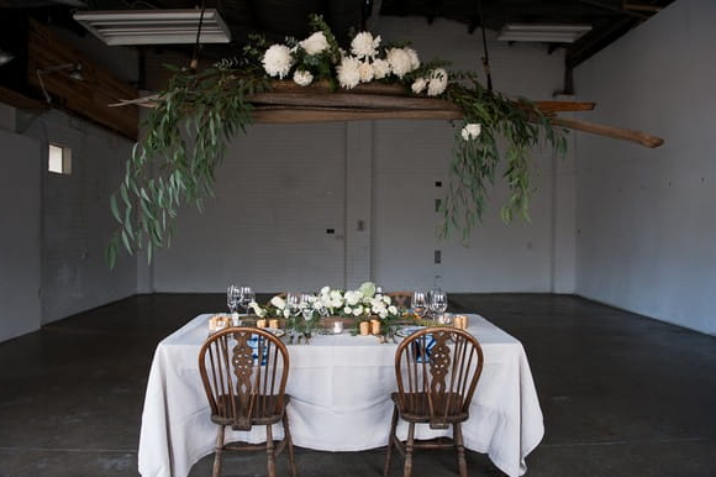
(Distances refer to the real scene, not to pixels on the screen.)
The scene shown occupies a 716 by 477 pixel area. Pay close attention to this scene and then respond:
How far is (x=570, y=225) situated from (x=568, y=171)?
105 cm

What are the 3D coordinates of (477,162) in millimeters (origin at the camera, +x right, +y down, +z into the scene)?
(554, -353, 2400)

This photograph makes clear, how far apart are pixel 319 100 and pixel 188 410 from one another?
1.63 m

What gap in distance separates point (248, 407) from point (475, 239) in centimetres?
802

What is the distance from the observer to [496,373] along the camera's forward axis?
2.62 metres

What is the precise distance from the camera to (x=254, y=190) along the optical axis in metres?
9.68

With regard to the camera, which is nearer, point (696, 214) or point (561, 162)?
point (696, 214)

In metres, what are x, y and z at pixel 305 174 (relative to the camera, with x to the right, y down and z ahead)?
(-0.98, -1.19, 9.69)

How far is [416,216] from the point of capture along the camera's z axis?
9816mm

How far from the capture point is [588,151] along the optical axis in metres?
9.51

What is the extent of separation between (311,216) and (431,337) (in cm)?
728

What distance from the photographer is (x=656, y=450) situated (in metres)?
3.14

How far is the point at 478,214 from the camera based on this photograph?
2.34 metres

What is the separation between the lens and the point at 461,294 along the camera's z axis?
9780 millimetres

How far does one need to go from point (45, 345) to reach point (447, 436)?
15.6 ft

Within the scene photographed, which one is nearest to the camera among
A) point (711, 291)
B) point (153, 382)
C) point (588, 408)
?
point (153, 382)

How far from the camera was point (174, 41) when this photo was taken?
581cm

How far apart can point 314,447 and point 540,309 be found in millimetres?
6232

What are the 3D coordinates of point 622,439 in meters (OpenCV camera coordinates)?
(1.69, 1.28, 3.30)

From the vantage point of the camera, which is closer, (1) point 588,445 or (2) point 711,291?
(1) point 588,445

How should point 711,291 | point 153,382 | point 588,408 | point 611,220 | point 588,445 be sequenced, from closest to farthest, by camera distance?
point 153,382 < point 588,445 < point 588,408 < point 711,291 < point 611,220

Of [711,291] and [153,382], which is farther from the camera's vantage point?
[711,291]

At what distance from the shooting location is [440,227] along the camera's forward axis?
280 centimetres
